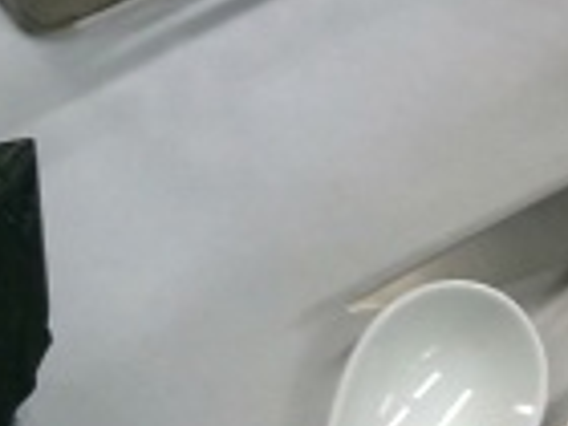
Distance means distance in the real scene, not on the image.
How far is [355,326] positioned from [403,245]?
0.091ft

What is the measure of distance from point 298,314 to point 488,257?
0.054 metres

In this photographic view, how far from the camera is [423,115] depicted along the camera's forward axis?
258 millimetres

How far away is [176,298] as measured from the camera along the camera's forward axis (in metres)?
0.217

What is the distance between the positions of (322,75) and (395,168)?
3.8 cm

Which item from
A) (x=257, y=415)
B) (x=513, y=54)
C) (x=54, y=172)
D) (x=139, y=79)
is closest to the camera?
(x=257, y=415)

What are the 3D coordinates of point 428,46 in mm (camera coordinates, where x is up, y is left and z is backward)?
(53, -45, -274)

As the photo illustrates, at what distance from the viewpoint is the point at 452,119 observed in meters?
0.259

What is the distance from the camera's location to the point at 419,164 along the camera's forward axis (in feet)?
0.817

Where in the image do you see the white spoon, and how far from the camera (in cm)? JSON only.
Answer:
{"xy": [419, 423], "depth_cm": 20.8}

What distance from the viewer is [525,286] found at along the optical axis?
233 millimetres

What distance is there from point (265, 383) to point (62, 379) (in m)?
0.046

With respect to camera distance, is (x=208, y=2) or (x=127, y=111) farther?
(x=208, y=2)

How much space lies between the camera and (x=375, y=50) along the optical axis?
0.270 m

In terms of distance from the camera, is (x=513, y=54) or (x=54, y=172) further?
(x=513, y=54)

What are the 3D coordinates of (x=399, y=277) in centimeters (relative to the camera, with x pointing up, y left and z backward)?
(-1.6, -3.0, -22.8)

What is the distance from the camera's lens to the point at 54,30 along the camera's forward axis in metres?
0.255

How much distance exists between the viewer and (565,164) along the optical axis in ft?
0.842
